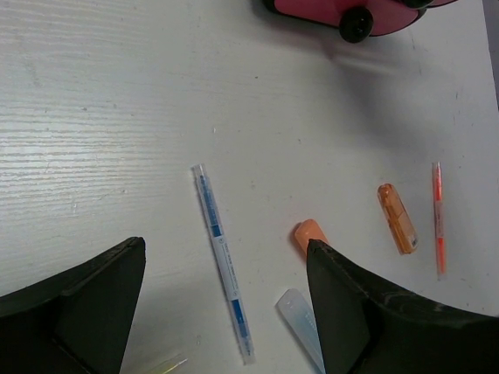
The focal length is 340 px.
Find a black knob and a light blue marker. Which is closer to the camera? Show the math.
Black knob: pixel (356, 21), depth ≈ 30.7 cm
Light blue marker: pixel (203, 182), depth ≈ 24.6 cm
Compare the depths: 24.6 < 30.7
Closer: light blue marker
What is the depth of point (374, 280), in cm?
9.5
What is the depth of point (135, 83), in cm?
22.7
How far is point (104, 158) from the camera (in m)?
0.212
